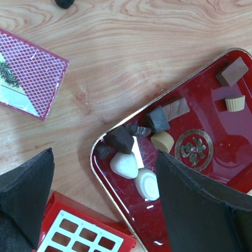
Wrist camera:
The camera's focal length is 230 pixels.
> In this picture, the playing card at pixel (11, 68) is left of the gripper or right?
Left
> I'd like the distance from the camera to the playing card at pixel (11, 68). Give it in centimeters.
20.8 cm
